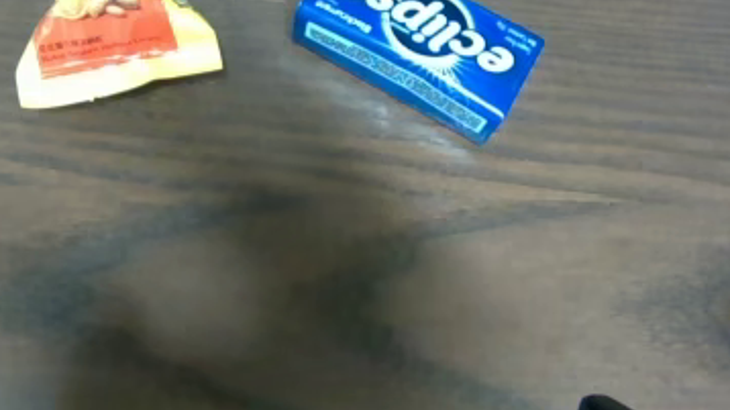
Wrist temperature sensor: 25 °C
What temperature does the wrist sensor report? The wrist sensor reports a temperature of 25 °C.
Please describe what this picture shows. The picture shows a blue Eclipse box and part of a yellow and red snack packet resting on a dark wood-grain surface, with a small black object at the bottom edge.
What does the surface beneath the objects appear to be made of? The surface appears to be made of wood or a wood-grain material.
Depth of the blue Eclipse gum box near (419, 37) from the viewer? Measure in m. Digits only. 0.220
depth from camera for the surface at (370, 398)
Measure in m. Digits only. 0.196
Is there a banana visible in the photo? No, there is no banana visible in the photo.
